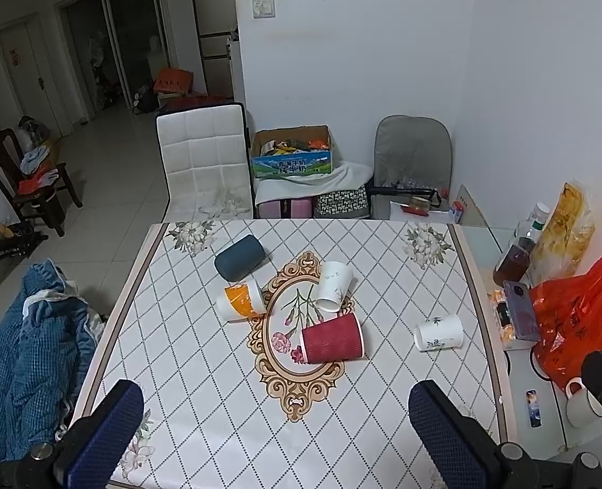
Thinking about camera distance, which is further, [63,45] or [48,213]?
[63,45]

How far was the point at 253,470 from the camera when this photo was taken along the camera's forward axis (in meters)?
0.430

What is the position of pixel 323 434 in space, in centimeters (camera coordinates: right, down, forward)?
(4.4, 31.9, 48.1)

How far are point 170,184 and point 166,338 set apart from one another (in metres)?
1.011

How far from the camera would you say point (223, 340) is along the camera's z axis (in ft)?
2.024

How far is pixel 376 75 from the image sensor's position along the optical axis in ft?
4.163

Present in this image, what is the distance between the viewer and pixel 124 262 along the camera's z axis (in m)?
1.776

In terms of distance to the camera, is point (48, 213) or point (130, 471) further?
point (48, 213)

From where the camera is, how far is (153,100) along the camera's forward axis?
11.681 ft

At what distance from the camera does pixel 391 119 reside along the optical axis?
1385 mm

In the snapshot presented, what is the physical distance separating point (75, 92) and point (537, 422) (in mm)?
5318

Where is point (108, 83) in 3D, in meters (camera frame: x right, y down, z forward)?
(-2.829, -2.580, 3.877)

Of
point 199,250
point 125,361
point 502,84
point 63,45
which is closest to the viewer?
point 125,361

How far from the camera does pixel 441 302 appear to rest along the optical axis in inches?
27.13

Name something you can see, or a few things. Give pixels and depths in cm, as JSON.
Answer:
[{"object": "table", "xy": [219, 457], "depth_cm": 44.4}]

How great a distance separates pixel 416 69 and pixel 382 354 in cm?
123.1

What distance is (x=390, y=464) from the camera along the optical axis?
1.433ft

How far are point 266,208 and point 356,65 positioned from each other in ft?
2.505
